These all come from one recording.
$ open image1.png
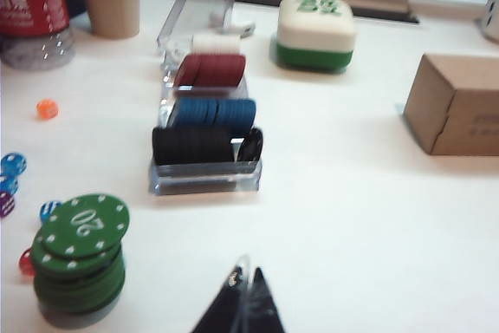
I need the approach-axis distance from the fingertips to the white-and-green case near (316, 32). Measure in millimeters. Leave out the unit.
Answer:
344
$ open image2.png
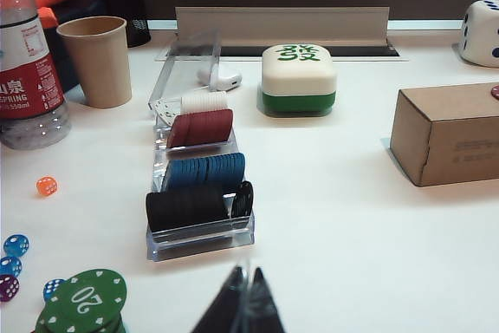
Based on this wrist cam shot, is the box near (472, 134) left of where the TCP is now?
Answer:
no
